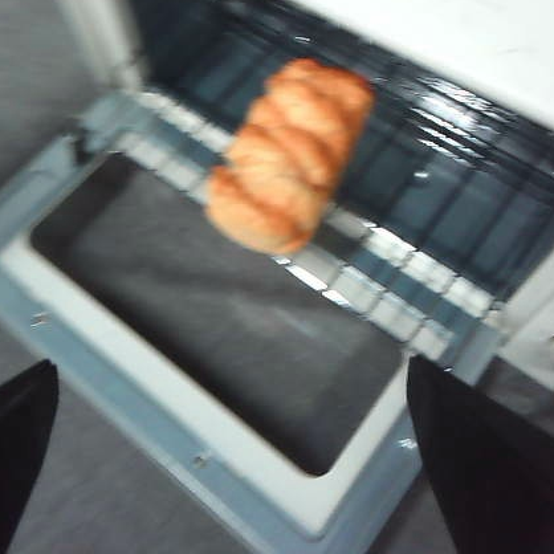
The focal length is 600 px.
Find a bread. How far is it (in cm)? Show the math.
Location: (288, 155)
Edges: (242, 245), (328, 66)
Apparent size = sqrt((328 - 242)**2 + (245 - 66)**2) = 199 px
True size ~ 10.0 cm
Distance from the camera = focal length * true size / apparent size = 600 * 10.0 / 199 = 30.2 cm
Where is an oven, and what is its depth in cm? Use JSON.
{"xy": [479, 236], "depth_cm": 36.7}
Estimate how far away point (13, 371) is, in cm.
36.5
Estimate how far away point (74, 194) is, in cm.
41.7
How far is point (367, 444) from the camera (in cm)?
30.0
